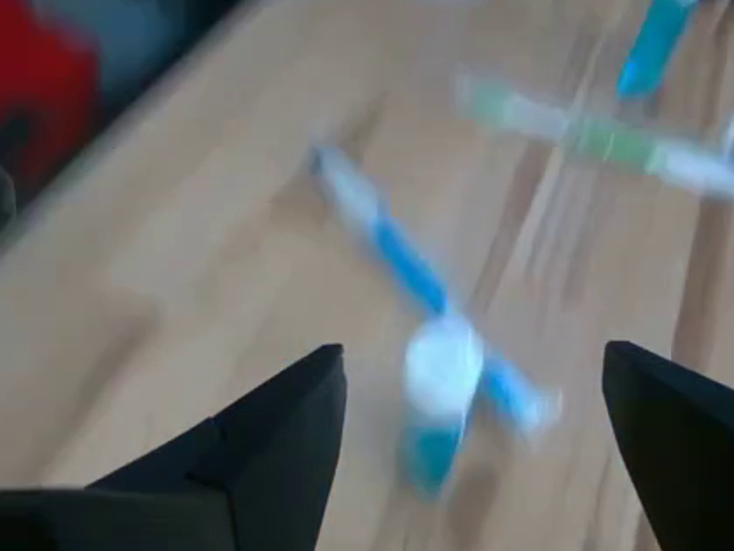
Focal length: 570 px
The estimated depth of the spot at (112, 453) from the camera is 23.5 centimetres.
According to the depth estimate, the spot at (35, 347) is 26.0 centimetres from the camera.
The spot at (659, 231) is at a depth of 28.7 centimetres.
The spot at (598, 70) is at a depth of 35.5 centimetres.
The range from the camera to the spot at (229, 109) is 33.7 centimetres.
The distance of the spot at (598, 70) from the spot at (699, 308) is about 17.9 centimetres.
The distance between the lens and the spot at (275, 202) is 30.1 centimetres.
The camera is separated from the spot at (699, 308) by 26.2 centimetres.
